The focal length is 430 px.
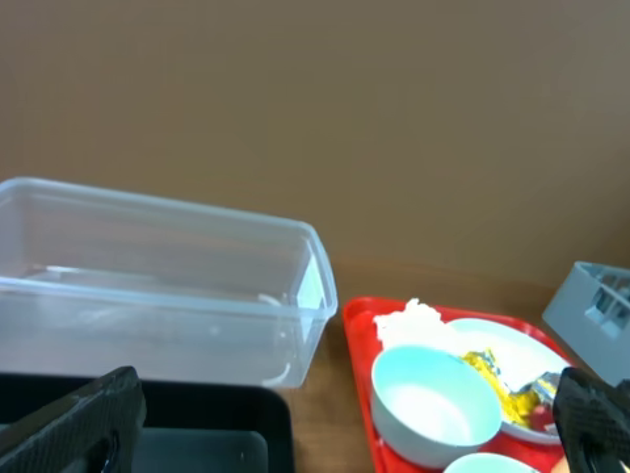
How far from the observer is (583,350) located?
1.832 feet

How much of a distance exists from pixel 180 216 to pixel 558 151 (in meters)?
0.572

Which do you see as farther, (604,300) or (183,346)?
(604,300)

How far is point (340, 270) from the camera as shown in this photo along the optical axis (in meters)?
0.643

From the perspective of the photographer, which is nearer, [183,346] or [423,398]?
[183,346]

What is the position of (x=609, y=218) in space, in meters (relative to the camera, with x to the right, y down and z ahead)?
(0.530, -0.032, 0.719)

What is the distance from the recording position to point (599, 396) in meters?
0.075

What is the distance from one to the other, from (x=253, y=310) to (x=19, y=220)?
0.284 meters

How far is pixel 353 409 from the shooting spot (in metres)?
0.397

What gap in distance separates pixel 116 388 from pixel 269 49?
525 millimetres

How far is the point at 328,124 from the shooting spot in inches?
23.26

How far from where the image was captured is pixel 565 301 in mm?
604

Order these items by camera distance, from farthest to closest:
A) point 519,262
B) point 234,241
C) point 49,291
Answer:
point 519,262 > point 234,241 > point 49,291

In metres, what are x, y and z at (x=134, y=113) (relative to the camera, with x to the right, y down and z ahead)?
(-0.226, -0.155, 0.558)

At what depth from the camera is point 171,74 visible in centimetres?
54.2

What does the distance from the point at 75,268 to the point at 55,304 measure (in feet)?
0.642

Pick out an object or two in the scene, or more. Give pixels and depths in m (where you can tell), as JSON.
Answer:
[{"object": "bowl", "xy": [431, 400], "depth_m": 0.418}, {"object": "tub", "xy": [130, 281]}]

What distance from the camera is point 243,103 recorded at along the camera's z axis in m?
0.566
